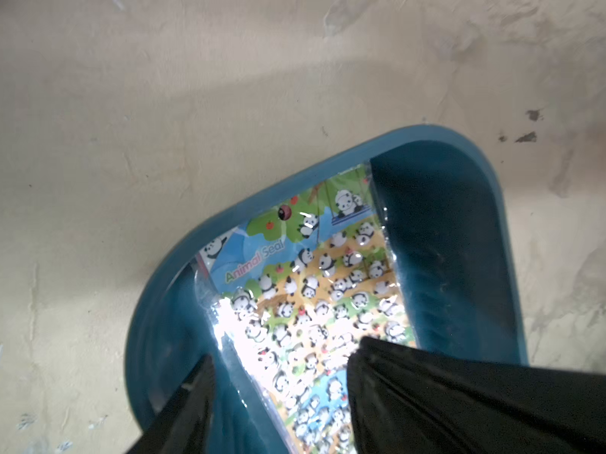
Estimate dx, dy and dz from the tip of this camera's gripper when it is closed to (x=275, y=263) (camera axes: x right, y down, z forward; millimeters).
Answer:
(-8, -29, 43)

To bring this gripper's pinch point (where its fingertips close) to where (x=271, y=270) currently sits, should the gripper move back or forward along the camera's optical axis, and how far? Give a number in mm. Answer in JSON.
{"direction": "forward", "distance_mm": 43}

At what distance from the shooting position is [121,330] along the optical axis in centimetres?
13.1

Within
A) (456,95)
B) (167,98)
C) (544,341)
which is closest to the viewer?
(167,98)

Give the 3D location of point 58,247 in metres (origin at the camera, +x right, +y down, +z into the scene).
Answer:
(-0.120, 0.010, 0.115)

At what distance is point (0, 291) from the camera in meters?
0.109

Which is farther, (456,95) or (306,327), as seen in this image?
(456,95)

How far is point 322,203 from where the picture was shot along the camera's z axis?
0.473ft

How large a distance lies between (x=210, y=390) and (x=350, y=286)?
0.095m

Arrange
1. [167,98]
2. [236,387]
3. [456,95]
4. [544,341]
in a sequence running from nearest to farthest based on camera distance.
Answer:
1. [167,98]
2. [236,387]
3. [456,95]
4. [544,341]

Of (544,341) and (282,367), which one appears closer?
(282,367)

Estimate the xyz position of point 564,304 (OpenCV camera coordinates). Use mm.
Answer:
(260, 72, 280)

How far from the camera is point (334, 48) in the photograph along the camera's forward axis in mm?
150

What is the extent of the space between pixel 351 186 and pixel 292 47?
8.1cm

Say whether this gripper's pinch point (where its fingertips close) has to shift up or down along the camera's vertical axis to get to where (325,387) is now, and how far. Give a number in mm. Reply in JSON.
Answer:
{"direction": "down", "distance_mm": 47}

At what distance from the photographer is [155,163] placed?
125 mm

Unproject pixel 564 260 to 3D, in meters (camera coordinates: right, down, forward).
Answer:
(0.250, 0.030, 0.268)

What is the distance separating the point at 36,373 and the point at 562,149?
15.84 inches

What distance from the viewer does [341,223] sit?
150 millimetres

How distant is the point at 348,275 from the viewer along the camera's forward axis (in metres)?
0.158

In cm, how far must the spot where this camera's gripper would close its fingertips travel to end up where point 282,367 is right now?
6.3

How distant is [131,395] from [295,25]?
18.1 cm

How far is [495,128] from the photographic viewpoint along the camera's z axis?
20.8cm

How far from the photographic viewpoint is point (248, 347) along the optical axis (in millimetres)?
143

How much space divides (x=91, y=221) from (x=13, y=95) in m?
0.059

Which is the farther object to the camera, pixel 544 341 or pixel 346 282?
pixel 544 341

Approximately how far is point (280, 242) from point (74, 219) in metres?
0.102
